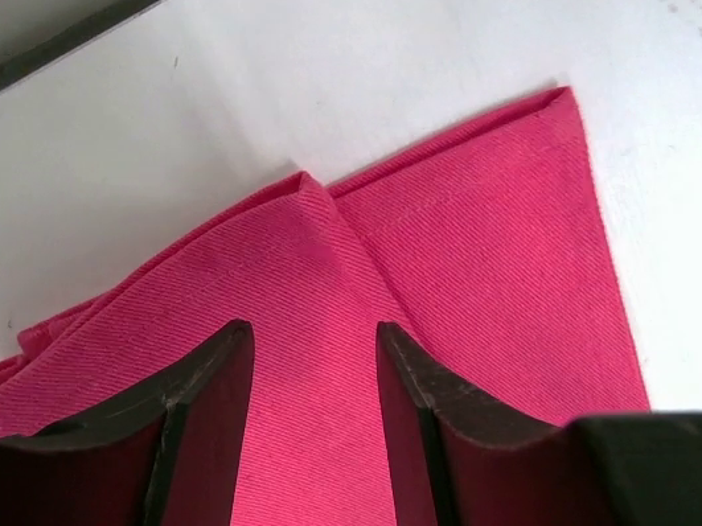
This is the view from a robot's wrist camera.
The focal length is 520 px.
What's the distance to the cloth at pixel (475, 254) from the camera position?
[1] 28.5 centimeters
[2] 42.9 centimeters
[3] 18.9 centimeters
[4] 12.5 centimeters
3
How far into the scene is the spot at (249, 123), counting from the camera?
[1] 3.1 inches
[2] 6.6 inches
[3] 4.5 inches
2
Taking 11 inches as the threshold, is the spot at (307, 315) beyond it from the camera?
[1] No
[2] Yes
1
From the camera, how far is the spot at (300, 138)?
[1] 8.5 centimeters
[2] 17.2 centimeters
2
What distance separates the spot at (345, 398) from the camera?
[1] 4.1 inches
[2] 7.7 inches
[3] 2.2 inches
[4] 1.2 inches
2
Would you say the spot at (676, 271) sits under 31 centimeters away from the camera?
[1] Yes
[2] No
1
